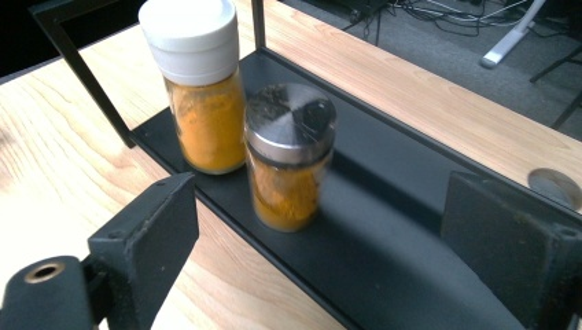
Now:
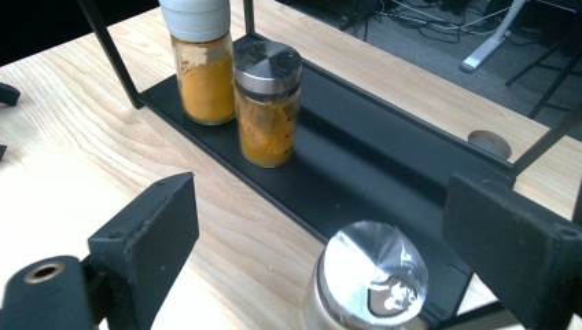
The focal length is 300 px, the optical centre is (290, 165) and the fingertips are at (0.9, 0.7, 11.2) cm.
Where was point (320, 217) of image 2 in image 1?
[354, 301]
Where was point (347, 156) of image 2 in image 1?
[384, 212]
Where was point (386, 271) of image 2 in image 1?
out of view
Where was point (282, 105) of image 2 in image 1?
[309, 172]
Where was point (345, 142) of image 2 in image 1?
[380, 192]
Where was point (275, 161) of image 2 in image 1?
[296, 225]
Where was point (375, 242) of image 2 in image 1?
out of view
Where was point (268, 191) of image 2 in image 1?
[287, 265]
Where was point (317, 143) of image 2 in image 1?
[347, 194]
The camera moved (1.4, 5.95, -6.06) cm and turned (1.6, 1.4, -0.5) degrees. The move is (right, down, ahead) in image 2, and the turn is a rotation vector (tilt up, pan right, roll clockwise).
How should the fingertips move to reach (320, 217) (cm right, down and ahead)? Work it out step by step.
In image 1: (354, 301)
Lens distortion: small
Corrected for the turn = (354, 301) rotated by (-1.6, -1.4, 0.5) degrees = (346, 311)
Parallax in y = 311 - 217 = 94 px
Pixels from centre = 311 - 165 = 146 px
Depth = (focal length * move down - pixels from centre * move ahead) / parallax = (300 * 5.95 - 146 * (-6.06)) / 94 = (1785 - (-884.76)) / 94 = 2669.76 / 94 = 28.4 cm
Right of the camera = (x - centre x) * depth / focal length = (320 - 290) * 28.4 / 300 = 2.8 cm
Down from the camera = (y - centre y) * depth / focal length = (217 - 165) * 28.4 / 300 = 4.9 cm
From the fingertips = (right, down, depth) - fingertips = (2.8, 4.9, 28.4) - (0.9, 0.7, 11.2) = (1.9, 4.2, 17.2) cm
Is that point where the fingertips would close? no
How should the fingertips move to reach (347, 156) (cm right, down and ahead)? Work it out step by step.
In image 1: (384, 212)
Lens distortion: small
Corrected for the turn = (384, 212) rotated by (-1.6, -1.4, 0.5) degrees = (376, 221)
Parallax in y = 221 - 156 = 65 px
Pixels from centre = 221 - 165 = 56 px
Depth = (focal length * move down - pixels from centre * move ahead) / parallax = (300 * 5.95 - 56 * (-6.06)) / 65 = (1785 - (-339.36)) / 65 = 2124.36 / 65 = 32.7 cm
Right of the camera = (x - centre x) * depth / focal length = (347 - 290) * 32.7 / 300 = 6.2 cm
Down from the camera = (y - centre y) * depth / focal length = (156 - 165) * 32.7 / 300 = -1.0 cm
From the fingertips = (right, down, depth) - fingertips = (6.2, -1.0, 32.7) - (0.9, 0.7, 11.2) = (5.3, -1.7, 21.5) cm
Is that point where the fingertips would close? no
